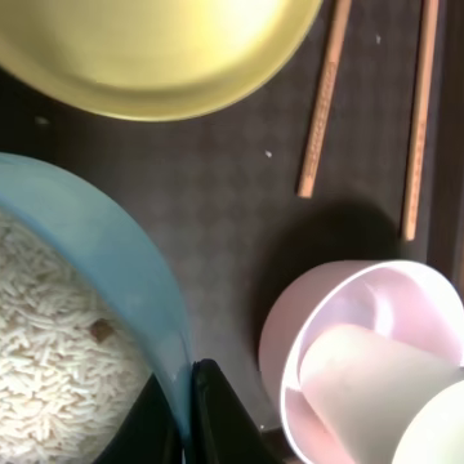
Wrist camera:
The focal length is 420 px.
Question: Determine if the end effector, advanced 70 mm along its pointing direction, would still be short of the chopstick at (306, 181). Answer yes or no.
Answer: Yes

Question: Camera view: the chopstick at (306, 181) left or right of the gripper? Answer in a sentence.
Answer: That's right.

